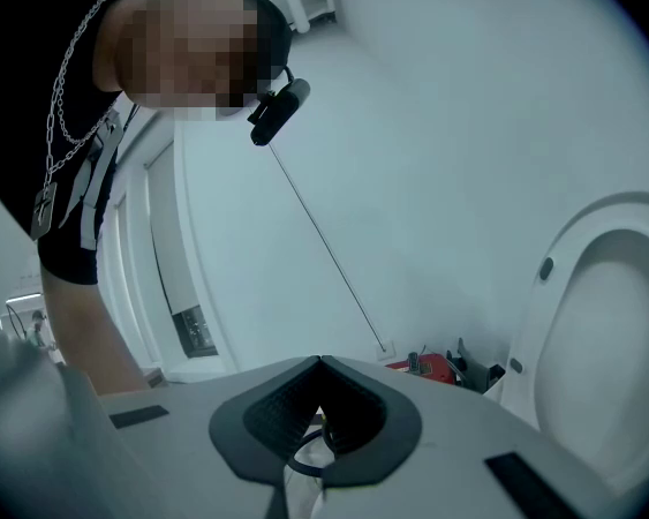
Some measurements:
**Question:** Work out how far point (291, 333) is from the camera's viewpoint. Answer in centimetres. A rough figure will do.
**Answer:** 78

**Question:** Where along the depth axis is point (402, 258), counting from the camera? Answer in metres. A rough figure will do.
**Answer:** 0.69

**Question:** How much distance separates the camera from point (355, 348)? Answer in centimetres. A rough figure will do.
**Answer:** 71

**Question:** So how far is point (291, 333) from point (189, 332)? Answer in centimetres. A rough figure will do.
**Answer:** 100

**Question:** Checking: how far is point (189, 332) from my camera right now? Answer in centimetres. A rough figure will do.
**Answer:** 112

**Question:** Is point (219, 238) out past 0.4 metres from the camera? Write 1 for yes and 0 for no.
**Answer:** 1

